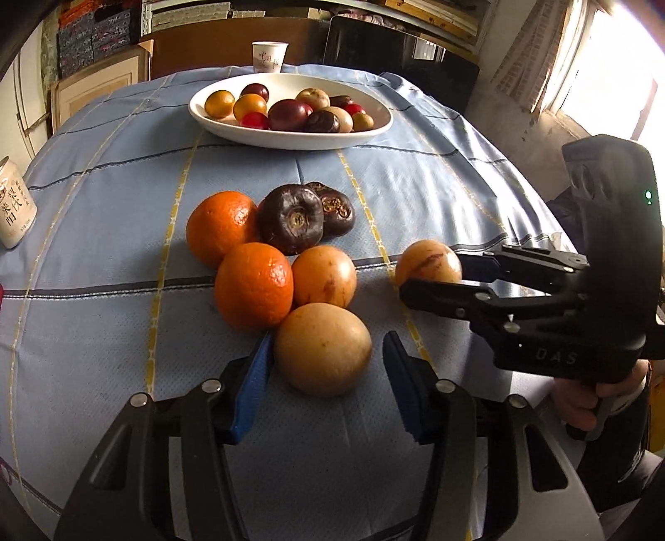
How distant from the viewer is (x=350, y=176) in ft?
0.77

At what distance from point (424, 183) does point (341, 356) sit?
9.10 inches

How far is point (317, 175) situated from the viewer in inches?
8.84

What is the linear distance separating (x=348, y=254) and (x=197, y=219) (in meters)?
0.10

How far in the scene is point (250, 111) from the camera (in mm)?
224

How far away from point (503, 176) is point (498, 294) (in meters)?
0.28

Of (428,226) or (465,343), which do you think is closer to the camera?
(465,343)

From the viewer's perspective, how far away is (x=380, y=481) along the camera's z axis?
9.5 centimetres

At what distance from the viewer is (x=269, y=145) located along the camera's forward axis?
211mm

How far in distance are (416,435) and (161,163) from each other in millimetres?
289

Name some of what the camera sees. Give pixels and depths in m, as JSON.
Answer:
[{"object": "tan fruit", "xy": [322, 348], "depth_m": 0.103}]

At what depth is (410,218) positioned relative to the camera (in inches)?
8.64

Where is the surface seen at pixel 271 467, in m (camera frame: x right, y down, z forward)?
(-0.027, 0.091, 0.093)

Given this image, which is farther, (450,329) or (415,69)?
(415,69)

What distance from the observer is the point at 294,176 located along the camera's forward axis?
0.715 ft

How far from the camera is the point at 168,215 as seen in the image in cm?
16.9

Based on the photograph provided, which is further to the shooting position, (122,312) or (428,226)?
(428,226)

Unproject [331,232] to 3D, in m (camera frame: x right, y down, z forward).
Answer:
(0.002, -0.029, 0.175)
